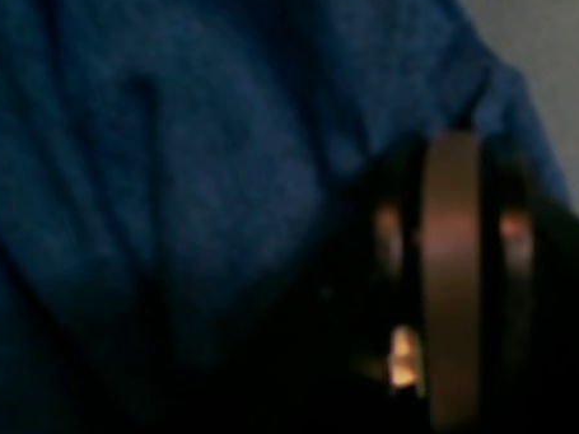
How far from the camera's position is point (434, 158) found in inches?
3.84

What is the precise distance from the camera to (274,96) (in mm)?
121

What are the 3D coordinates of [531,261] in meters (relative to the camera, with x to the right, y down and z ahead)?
(0.031, 0.006, 0.086)

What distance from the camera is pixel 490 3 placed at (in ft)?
0.366

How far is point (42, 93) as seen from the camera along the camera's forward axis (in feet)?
0.439

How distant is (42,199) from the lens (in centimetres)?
13.6

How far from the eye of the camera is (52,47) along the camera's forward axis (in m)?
0.134

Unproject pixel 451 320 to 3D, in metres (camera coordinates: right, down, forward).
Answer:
(0.021, 0.014, 0.091)

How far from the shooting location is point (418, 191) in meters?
0.097

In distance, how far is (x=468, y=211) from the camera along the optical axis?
90mm

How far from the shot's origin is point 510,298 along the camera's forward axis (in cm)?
8.8

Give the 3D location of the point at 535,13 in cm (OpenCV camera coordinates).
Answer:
(4.1, -3.4, 11.0)
